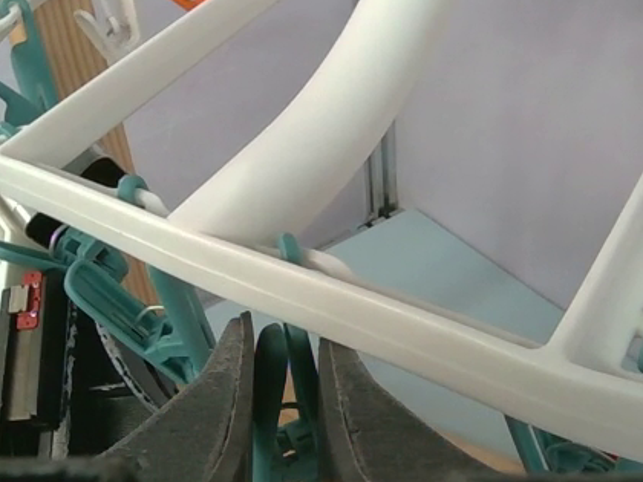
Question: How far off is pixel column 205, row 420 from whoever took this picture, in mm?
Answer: 88mm

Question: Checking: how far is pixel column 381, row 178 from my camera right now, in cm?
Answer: 87.9cm

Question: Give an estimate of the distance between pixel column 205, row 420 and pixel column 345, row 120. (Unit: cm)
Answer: 9.6cm

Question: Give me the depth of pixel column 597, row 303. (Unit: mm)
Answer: 112mm

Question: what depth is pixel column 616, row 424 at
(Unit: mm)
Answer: 98mm

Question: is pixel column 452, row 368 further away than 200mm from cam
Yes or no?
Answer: No

